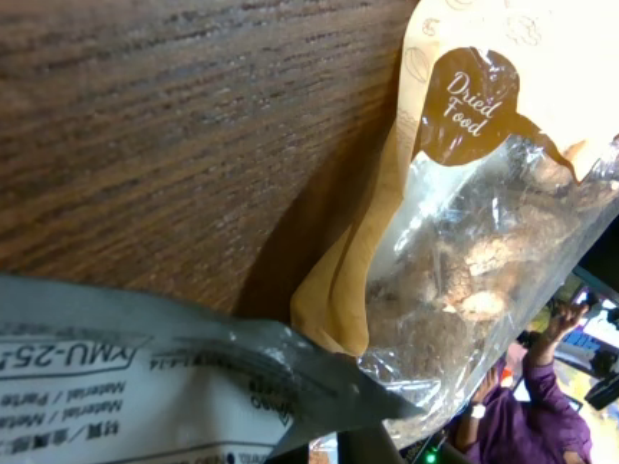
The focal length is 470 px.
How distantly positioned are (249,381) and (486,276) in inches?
3.25

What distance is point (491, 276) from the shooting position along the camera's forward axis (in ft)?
0.444

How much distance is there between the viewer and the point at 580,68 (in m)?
0.120

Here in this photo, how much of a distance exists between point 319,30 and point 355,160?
3.1 centimetres

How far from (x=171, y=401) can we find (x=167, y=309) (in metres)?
0.014

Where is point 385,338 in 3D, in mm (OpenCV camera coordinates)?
(19, 26, 115)

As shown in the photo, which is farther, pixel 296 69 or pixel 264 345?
pixel 264 345

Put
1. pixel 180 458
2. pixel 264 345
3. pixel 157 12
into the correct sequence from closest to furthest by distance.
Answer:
pixel 157 12 → pixel 180 458 → pixel 264 345

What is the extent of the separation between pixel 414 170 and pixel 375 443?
0.199ft

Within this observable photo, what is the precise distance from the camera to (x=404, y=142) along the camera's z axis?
9.5 cm

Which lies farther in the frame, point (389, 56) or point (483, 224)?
point (483, 224)

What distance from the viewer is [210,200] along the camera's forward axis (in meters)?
0.063

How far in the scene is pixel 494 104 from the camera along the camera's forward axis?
0.108m

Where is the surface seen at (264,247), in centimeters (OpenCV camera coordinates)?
(-0.7, 0.3, 7.9)

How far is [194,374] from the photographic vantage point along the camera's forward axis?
7.3 centimetres

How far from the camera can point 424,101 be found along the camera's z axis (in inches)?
3.69

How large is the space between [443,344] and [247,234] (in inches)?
2.99

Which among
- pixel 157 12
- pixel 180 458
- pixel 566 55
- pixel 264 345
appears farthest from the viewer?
pixel 566 55

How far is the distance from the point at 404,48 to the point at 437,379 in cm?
8.6

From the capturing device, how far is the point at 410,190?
0.104m

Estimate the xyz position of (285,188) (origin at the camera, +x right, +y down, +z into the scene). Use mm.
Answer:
(-4, -7, 75)

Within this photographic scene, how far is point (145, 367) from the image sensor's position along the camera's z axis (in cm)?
6.7

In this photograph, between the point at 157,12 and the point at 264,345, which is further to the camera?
the point at 264,345
